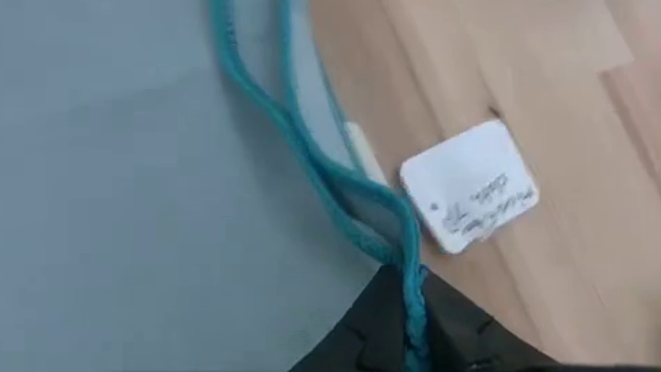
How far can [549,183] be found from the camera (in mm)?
162

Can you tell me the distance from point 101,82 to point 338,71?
0.075 metres

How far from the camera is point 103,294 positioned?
5.06 inches

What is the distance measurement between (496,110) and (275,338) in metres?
0.113

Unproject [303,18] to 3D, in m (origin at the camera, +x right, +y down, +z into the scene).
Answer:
(-0.009, -0.058, 0.157)

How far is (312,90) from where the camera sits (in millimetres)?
151

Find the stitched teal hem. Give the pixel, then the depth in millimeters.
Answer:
(325, 163), 140 millimeters

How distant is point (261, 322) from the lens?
135mm

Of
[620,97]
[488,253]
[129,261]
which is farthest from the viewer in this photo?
[620,97]

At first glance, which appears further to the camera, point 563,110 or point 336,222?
point 563,110

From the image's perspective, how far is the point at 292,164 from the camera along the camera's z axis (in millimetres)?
146

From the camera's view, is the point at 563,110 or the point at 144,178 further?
the point at 563,110

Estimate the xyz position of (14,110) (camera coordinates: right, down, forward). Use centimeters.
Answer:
(-9.2, -2.2, 13.5)

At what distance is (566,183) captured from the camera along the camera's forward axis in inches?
6.45

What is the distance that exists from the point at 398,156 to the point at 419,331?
8.3 centimetres

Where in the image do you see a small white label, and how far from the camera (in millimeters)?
(467,185), 156 millimeters

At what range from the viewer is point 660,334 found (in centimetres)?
15.9

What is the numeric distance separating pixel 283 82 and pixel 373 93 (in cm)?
3.1

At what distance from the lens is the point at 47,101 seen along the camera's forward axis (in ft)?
0.448
